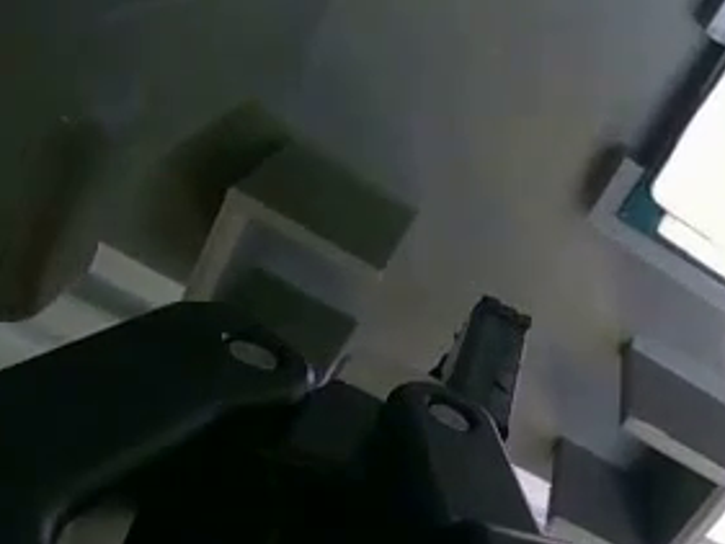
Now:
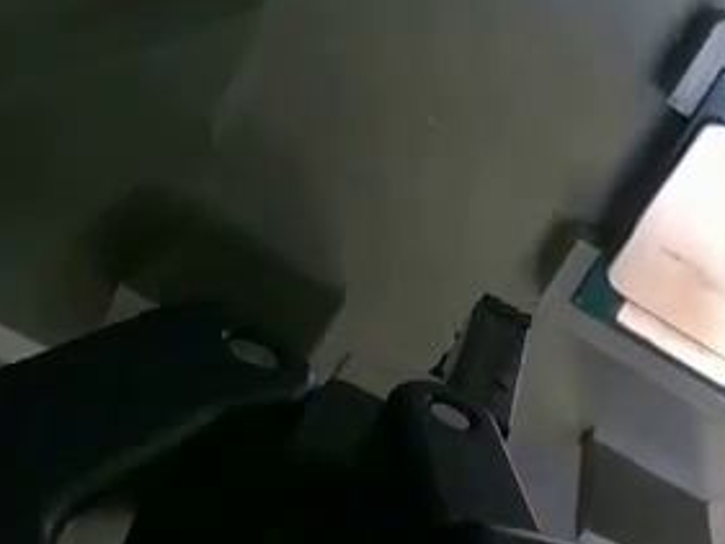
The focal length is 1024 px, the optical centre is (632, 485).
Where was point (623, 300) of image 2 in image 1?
[664, 213]
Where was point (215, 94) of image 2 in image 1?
[306, 25]
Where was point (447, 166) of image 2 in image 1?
[507, 94]
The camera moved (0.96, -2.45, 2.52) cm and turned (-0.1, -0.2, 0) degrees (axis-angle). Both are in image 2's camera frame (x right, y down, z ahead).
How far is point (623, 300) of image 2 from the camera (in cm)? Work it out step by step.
Same point in image 1: (664, 213)
Lens distortion: small
Corrected for the turn = (664, 213) rotated by (0.1, 0.2, 0) degrees = (668, 211)
Disparity in y = 211 − 300 = -89 px
Pixels from centre = 211 − 485 = -274 px
Depth = (focal length × move down − pixels from centre × move ahead) ÷ disparity = (1024 × (-2.45) − (-274) × 2.52) ÷ (-89) = (-2508.8 − (-690.48)) ÷ (-89) = -1818.32 ÷ (-89) = 20.4 cm
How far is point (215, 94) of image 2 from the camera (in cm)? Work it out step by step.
Same point in image 1: (306, 25)
Lens distortion: small
Corrected for the turn = (306, 25) rotated by (0.1, 0.2, 0) degrees = (310, 23)
Disparity in x = 310 − 215 = 95 px
Pixels from centre = 310 − 632 = -322 px
Depth = (focal length × move right − pixels from centre × move ahead) ÷ disparity = (1024 × 0.96 − (-322) × 2.52) ÷ 95 = (983.04 − (-811.44)) ÷ 95 = 1794.48 ÷ 95 = 18.9 cm
